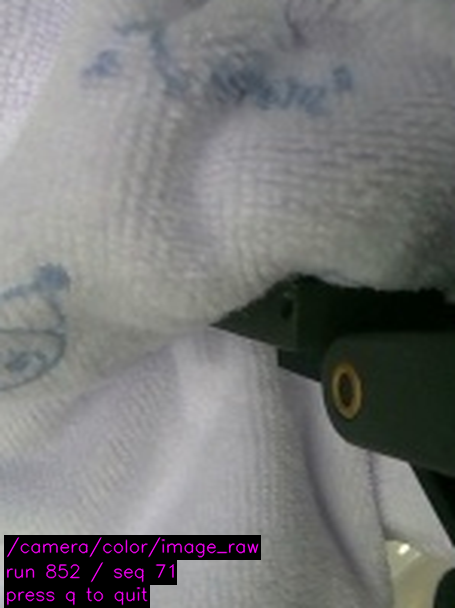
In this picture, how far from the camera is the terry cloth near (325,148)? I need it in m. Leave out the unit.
0.067

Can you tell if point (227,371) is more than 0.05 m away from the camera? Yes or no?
Yes.

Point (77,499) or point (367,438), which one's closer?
point (367,438)

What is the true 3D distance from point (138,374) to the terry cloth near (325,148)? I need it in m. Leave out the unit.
0.050

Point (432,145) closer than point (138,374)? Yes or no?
Yes.

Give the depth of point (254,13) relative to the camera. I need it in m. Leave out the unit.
0.070

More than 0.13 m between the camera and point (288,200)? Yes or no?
No.

